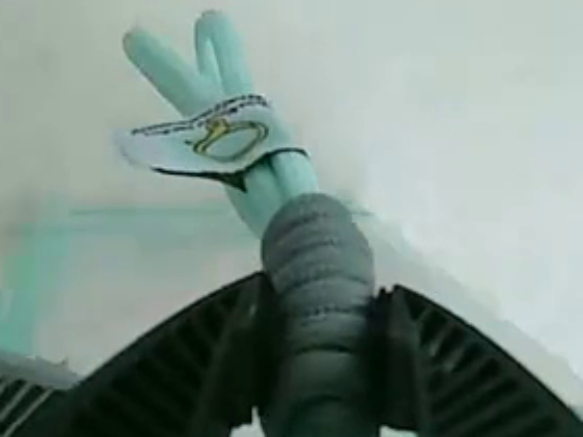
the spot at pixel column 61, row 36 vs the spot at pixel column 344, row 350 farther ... the spot at pixel column 61, row 36
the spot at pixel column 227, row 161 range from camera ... 0.176 m
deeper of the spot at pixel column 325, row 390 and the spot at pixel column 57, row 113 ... the spot at pixel column 57, row 113
